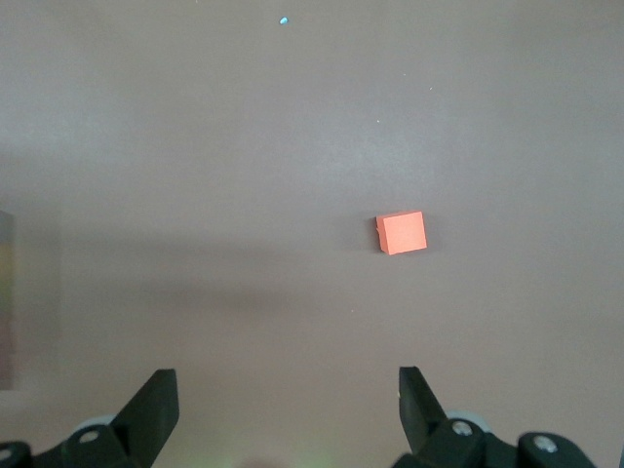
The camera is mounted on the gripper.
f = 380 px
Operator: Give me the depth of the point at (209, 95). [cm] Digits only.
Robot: 61.9
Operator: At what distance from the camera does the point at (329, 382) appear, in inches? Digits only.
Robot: 26.8
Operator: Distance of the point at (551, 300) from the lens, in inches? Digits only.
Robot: 26.4
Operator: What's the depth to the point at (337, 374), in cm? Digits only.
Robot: 68.1
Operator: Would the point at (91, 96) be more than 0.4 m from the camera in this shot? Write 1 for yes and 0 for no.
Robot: 1
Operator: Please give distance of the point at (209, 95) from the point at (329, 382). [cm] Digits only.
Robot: 54.0
